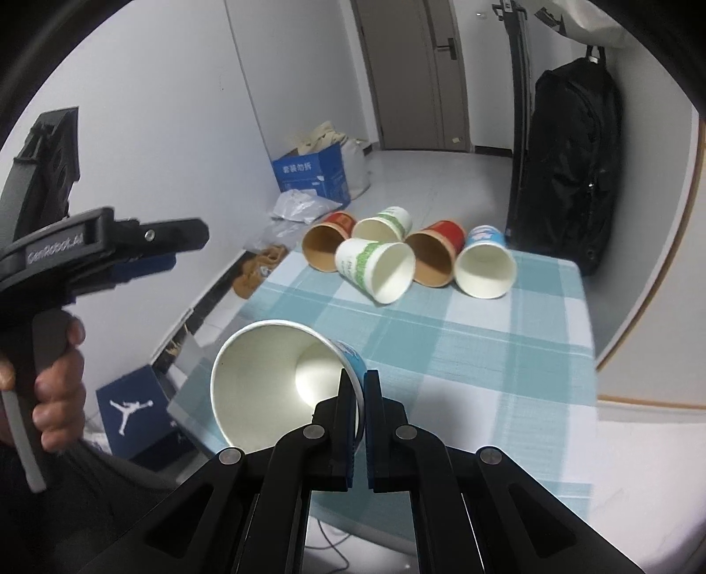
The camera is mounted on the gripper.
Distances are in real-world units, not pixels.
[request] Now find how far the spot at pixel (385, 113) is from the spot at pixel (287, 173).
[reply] About 40.6 inches.
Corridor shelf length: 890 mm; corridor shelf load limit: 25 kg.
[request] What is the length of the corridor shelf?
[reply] The corridor shelf is 890 mm long.
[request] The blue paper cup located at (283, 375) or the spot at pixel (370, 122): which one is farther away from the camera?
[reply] I think the spot at pixel (370, 122).
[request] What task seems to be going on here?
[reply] Someone seems to be using a hand-held gripper to pick up and move paper cups.
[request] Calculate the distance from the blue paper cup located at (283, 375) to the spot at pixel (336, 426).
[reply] That's roughly 3.3 inches.
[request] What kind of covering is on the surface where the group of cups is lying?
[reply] The cups are lying on a light blue and white checked covering.
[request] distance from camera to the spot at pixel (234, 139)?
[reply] The depth is 31.0 inches.
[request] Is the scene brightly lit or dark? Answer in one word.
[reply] Bright
